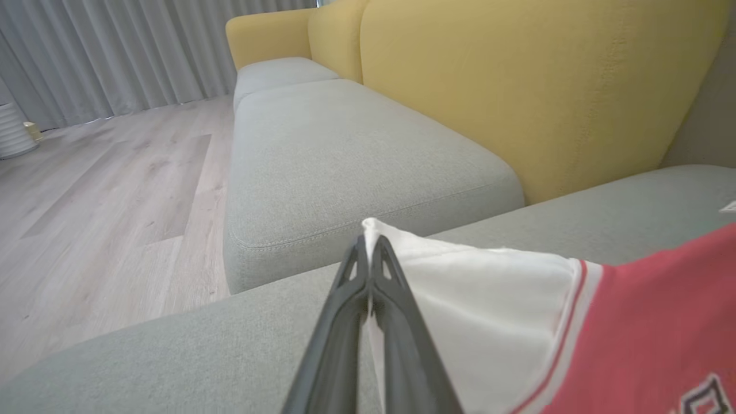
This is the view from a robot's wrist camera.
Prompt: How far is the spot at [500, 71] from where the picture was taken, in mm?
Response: 571 millimeters or so.

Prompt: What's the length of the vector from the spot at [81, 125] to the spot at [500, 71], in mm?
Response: roughly 3731 millimeters

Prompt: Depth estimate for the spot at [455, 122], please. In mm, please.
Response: Close to 756 millimeters.

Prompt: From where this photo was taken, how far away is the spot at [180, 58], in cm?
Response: The depth is 272.3 centimeters.

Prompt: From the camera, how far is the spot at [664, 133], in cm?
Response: Somewhere near 50.7 centimeters.

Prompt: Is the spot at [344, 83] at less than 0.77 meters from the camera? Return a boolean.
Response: False

